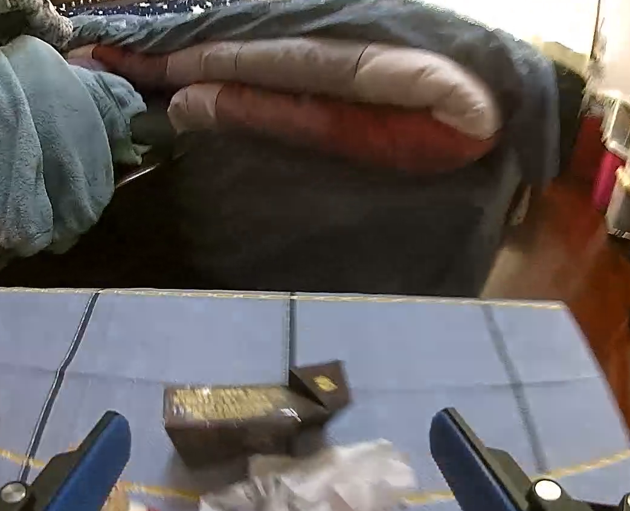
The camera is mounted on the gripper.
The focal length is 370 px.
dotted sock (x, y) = Not found
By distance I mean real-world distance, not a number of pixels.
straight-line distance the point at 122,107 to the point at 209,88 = 16 centimeters
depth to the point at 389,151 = 45 centimeters
